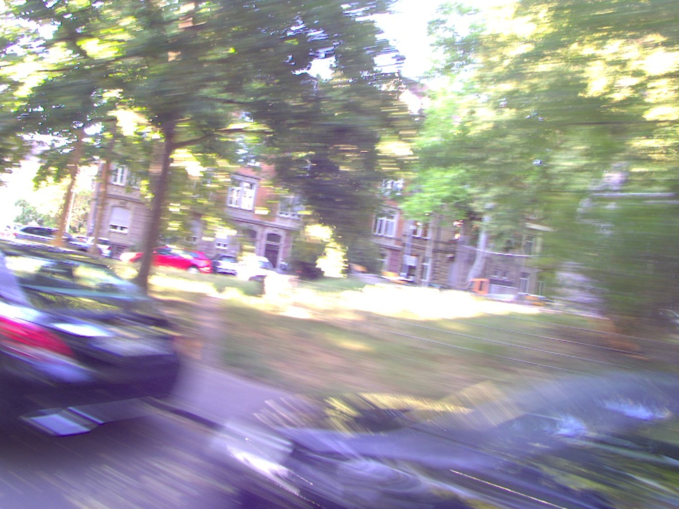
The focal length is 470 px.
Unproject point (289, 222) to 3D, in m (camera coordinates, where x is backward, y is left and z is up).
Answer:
(-40.99, 4.47, 2.74)

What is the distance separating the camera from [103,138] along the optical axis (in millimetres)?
18821

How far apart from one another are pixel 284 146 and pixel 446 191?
20988mm

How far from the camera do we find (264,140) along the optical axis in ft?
19.9

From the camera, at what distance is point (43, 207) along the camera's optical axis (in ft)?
236

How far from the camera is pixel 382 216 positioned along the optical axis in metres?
40.1

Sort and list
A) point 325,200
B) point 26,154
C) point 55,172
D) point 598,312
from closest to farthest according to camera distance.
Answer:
point 325,200, point 598,312, point 26,154, point 55,172

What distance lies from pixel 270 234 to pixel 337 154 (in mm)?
33668

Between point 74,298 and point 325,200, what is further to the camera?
point 325,200

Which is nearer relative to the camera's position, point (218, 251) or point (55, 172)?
point (55, 172)

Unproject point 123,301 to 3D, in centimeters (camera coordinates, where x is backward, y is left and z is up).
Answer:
(-381, 183, -39)

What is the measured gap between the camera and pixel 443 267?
153 feet

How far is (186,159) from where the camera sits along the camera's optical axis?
1160cm

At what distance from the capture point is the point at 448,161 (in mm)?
6172

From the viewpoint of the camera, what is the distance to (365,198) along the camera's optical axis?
8794 mm

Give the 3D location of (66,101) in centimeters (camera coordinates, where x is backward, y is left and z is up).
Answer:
(-567, 345, 187)

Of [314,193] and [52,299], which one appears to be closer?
[52,299]

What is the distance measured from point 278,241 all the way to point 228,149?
36.5m

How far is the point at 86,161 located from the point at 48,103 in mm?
17182

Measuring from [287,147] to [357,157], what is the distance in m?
1.81

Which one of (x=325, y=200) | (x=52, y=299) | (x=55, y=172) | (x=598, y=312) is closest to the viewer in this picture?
(x=52, y=299)

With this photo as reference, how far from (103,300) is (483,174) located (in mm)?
5422

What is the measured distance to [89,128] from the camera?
5.80m
